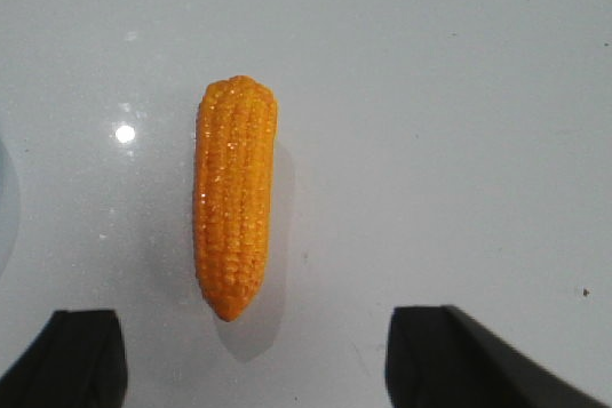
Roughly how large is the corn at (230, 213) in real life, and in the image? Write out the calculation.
True span ≈ 13.4 cm
Edge pixels: (223, 319), (240, 76)
Span in pixels = sqrt((240 - 223)^2 + (319 - 76)^2) = 244 px
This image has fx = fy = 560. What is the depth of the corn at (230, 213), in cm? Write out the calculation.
Depth = focal length * true span / span in pixels = 560 * 13.4 / 244 = 30.8 cm
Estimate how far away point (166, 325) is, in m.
0.302
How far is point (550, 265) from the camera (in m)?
0.313
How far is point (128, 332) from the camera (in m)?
0.301
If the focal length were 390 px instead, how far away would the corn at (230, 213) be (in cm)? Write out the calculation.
Depth = focal length * true span / span in pixels = 390 * 13.4 / 244 = 21.4 cm
